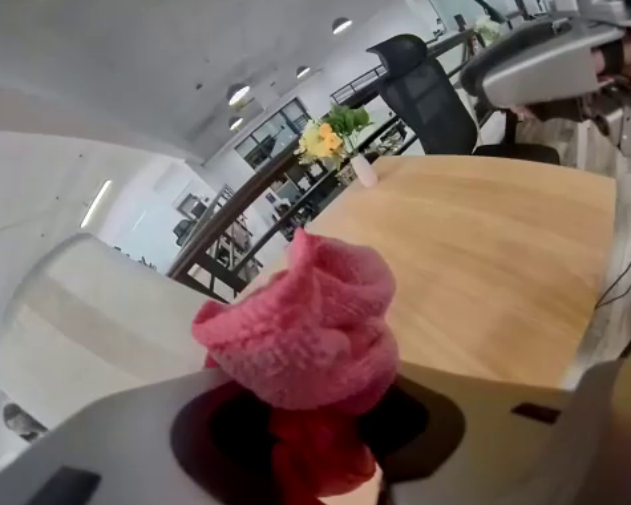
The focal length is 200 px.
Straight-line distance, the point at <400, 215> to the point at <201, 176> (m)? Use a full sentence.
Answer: The direct distance between the point at <400, 215> and the point at <201, 176> works out to 5.41 m.
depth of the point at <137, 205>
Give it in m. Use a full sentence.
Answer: The point at <137, 205> sits 3.69 m from the camera.
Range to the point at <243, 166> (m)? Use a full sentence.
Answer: The z-distance from the camera to the point at <243, 166> is 5.93 m.
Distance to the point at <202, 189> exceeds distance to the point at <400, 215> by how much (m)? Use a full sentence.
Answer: Along the optical axis, the point at <202, 189> is offset behind the point at <400, 215> by 4.01 m.
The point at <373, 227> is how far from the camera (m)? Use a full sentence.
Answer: From the viewpoint of this photo, the point at <373, 227> is 0.53 m away.
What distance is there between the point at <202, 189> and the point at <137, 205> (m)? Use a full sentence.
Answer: From the point at <202, 189> to the point at <137, 205> it is 1.62 m.
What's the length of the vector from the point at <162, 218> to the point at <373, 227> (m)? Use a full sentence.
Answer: The straight-line distance between the point at <162, 218> and the point at <373, 227> is 5.24 m.
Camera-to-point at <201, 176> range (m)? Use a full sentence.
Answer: The camera is separated from the point at <201, 176> by 4.50 m.
